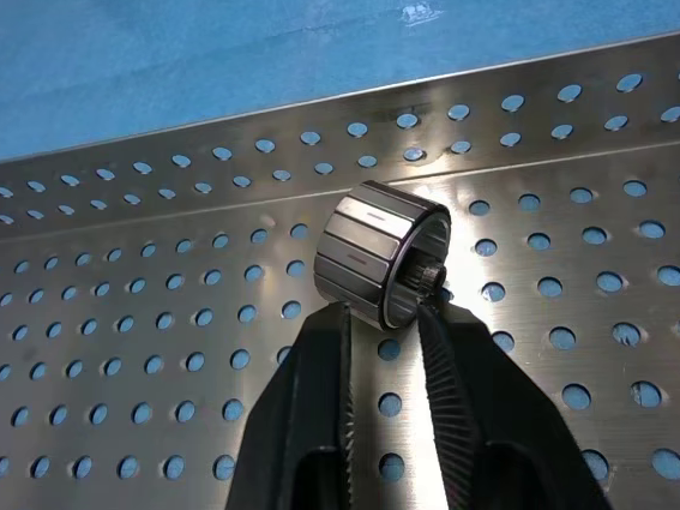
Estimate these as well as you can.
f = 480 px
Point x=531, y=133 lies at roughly 0.15 meters from the camera.
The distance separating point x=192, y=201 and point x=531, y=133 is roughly 0.12 meters.
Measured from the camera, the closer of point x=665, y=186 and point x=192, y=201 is point x=665, y=186.
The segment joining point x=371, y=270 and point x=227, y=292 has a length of 0.06 meters.
